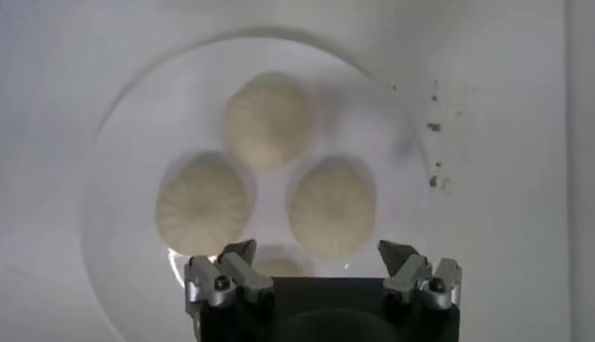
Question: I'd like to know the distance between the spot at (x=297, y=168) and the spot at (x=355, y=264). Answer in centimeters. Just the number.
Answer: 10.6

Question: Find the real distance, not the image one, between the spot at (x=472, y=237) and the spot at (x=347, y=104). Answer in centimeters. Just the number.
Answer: 18.2

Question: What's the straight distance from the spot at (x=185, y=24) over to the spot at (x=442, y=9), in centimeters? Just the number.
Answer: 24.7

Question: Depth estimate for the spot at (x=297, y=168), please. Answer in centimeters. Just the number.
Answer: 30.2

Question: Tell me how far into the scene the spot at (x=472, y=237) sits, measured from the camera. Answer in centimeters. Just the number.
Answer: 31.8

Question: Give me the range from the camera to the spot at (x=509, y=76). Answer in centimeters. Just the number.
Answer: 32.0

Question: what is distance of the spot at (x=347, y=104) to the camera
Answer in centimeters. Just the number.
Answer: 29.1

